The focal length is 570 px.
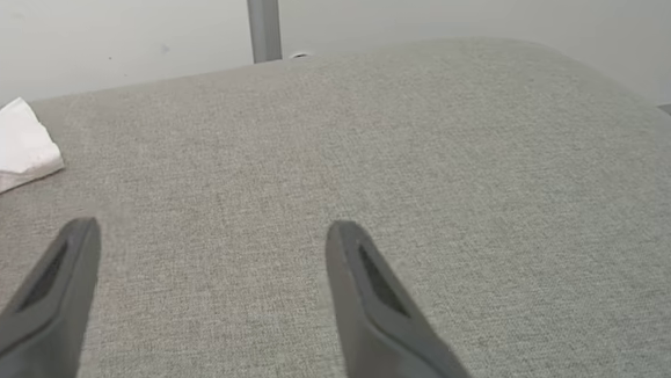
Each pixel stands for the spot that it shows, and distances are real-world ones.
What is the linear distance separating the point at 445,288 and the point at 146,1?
18.77 inches

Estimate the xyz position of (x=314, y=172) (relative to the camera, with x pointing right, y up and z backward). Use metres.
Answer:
(-0.012, 0.009, -0.316)

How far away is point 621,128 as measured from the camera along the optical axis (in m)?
0.375

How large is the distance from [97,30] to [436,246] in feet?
1.562

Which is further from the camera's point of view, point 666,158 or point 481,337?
point 666,158

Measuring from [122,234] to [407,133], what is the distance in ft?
0.578

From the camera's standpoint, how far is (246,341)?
22.9 cm

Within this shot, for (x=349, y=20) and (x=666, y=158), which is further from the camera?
(x=349, y=20)

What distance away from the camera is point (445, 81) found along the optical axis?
420mm

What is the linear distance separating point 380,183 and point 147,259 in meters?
0.126

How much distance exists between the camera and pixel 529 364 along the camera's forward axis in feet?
0.762

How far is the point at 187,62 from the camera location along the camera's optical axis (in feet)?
2.091

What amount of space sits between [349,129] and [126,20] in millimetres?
363

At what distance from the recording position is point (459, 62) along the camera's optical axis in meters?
0.451

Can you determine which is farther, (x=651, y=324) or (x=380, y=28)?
(x=380, y=28)

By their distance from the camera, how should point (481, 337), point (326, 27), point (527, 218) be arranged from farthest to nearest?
point (326, 27) > point (527, 218) > point (481, 337)

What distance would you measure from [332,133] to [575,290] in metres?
0.150

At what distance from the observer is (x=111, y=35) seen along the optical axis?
592 mm

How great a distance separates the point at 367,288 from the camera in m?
0.090

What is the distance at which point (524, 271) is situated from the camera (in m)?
0.268

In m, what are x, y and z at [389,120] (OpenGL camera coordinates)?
(0.032, 0.043, -0.367)

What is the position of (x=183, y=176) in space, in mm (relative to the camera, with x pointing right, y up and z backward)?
(-83, 6, -307)

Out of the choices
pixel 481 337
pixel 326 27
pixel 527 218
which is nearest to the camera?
pixel 481 337
